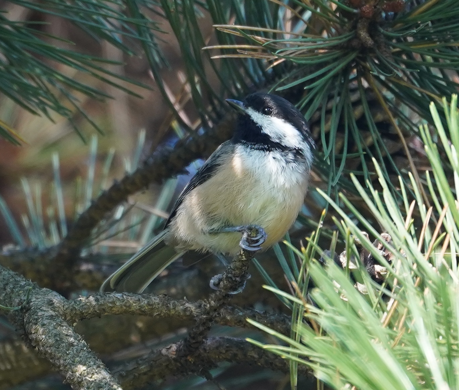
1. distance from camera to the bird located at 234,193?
roughly 36.1 centimeters
